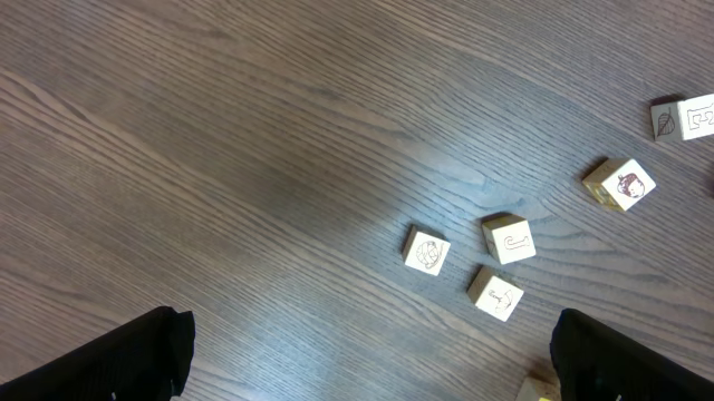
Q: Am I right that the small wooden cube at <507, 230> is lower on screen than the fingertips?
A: No
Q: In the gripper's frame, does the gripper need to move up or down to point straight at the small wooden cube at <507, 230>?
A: Down
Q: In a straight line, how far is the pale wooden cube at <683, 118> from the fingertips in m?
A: ~0.318 m
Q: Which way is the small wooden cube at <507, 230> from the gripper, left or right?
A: Right
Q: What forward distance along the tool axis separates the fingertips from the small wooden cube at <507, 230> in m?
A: ~0.179 m
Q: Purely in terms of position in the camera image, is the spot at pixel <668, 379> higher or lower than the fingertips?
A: Lower
